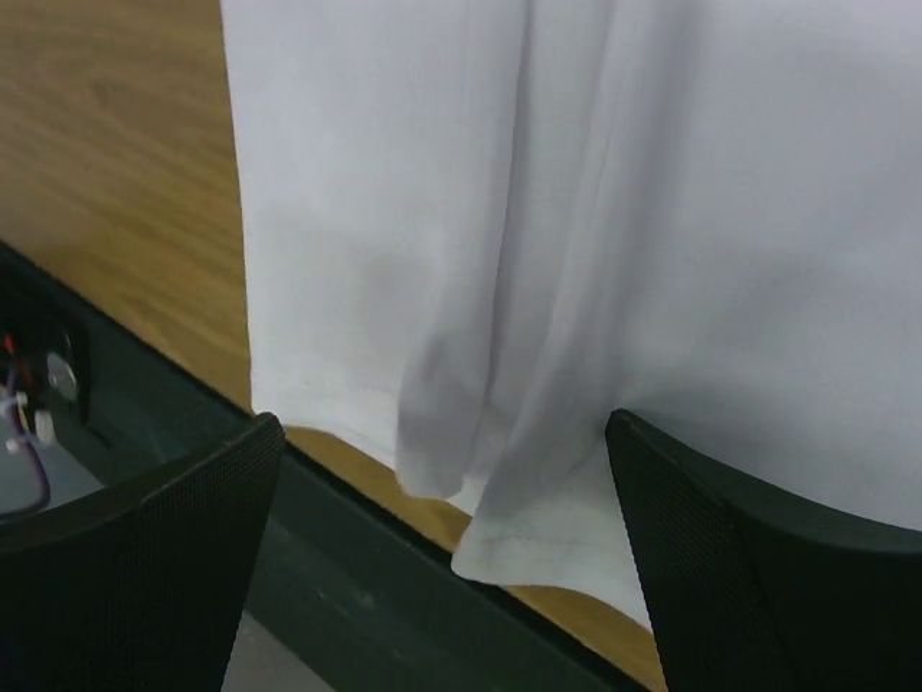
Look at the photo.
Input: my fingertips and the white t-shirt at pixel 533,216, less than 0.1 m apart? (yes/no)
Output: Yes.
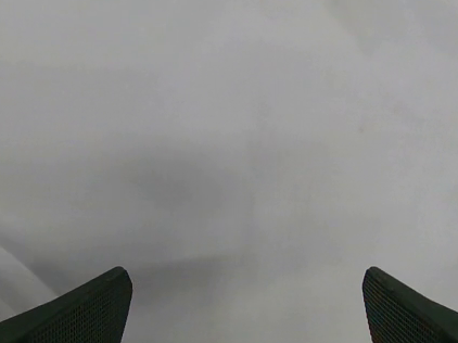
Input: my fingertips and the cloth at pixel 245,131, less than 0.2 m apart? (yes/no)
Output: Yes.
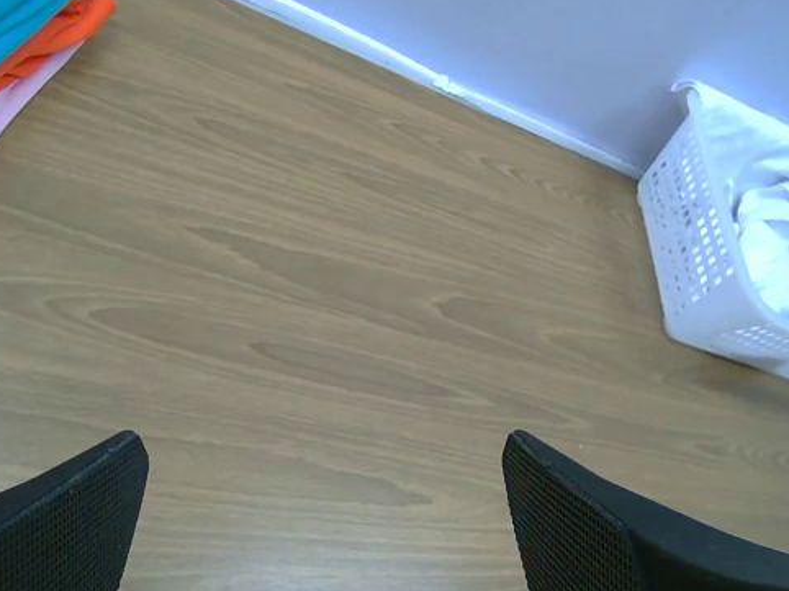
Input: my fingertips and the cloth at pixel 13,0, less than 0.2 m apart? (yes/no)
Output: No.
